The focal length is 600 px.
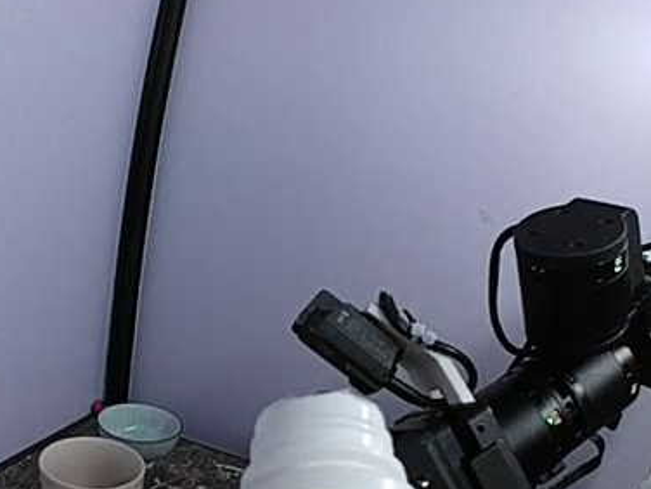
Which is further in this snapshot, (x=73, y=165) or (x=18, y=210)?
(x=73, y=165)

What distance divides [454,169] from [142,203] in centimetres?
46.0

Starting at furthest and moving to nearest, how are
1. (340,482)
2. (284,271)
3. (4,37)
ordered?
(284,271)
(4,37)
(340,482)

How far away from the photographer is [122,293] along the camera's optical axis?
34.94 inches

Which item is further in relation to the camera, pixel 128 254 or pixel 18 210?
pixel 128 254

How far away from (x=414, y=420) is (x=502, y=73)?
58.2cm

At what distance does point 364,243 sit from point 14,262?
456 mm

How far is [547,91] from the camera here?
28.56 inches

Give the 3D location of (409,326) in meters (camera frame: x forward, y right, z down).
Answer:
(0.286, 0.041, 0.040)

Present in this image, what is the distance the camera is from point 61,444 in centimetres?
47.1

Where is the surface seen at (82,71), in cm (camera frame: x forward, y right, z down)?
(71.1, -31.4, -22.9)

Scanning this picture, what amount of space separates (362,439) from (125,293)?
33.67 inches

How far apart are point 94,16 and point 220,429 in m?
0.633

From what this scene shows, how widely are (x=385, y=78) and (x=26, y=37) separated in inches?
18.04

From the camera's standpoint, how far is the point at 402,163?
78.4cm

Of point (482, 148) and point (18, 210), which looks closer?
point (18, 210)

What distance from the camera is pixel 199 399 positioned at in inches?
35.16

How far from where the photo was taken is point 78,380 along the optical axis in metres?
0.824

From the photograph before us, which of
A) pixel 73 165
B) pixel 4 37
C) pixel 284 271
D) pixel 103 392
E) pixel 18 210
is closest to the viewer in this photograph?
pixel 4 37

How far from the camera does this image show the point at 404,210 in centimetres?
78.8

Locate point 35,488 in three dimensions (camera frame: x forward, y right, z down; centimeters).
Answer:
(59.7, -34.2, 27.8)

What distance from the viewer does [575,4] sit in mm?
705

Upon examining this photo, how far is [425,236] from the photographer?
0.784m
